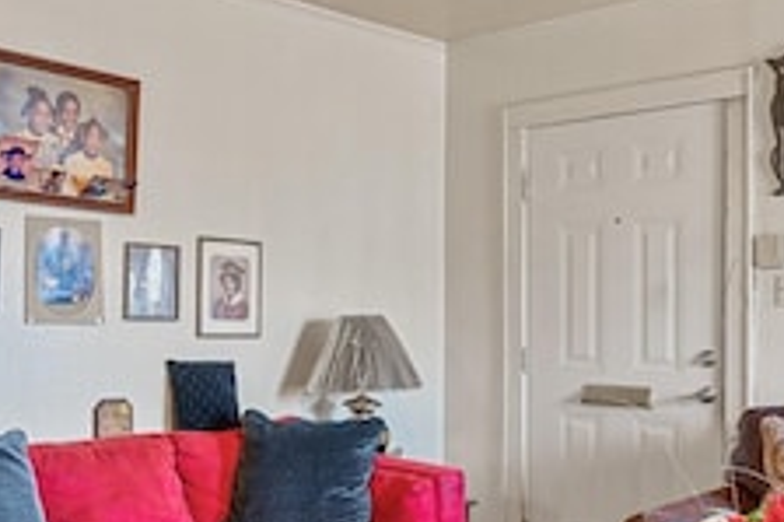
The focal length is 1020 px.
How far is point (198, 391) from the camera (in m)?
3.736
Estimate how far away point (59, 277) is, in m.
3.424
